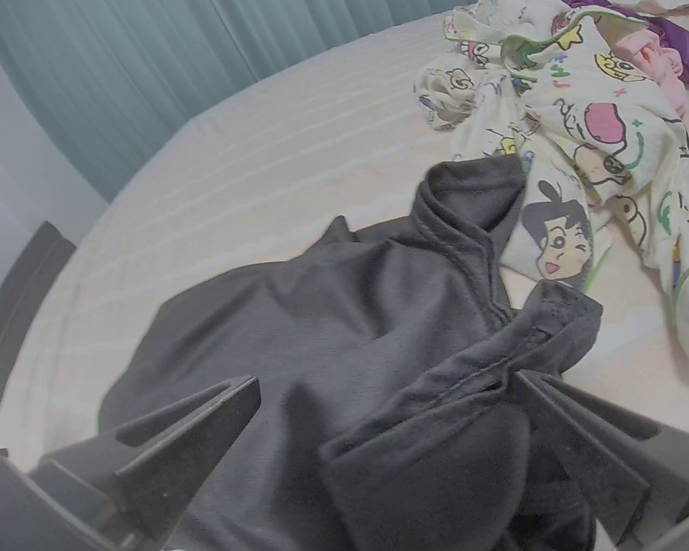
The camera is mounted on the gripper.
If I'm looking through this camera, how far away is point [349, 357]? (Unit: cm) The depth is 12.7 centimeters.
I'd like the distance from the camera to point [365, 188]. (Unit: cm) Close to 23.9 centimeters.
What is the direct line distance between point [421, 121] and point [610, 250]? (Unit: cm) 23.4 centimeters
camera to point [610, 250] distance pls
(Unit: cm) Close to 11.9 centimeters.
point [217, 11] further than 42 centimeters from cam Yes.
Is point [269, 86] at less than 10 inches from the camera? No.
